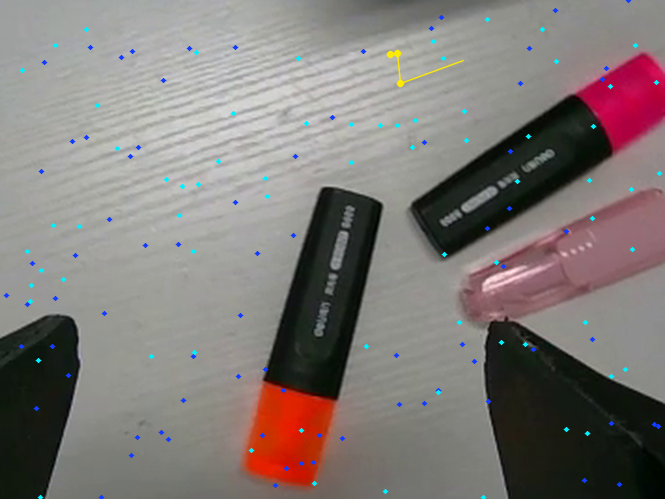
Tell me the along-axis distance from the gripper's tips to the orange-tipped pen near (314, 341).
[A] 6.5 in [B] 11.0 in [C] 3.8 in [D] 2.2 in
D
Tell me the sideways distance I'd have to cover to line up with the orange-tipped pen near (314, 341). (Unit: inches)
right by 0.4 in
